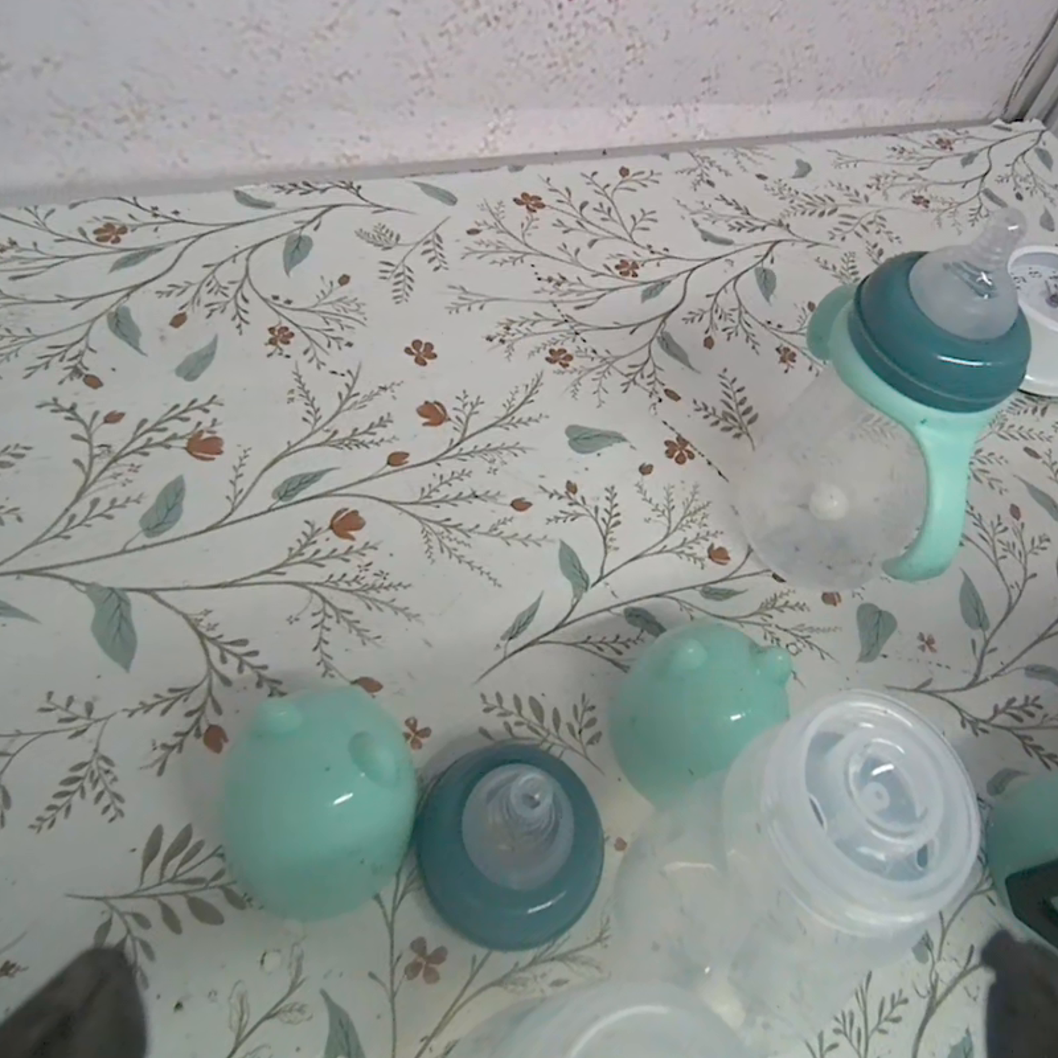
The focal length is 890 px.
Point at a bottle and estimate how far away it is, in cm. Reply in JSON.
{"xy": [854, 480], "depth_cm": 36.2}
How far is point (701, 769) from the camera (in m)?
0.316
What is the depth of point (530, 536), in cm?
40.3
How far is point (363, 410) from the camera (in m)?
0.424
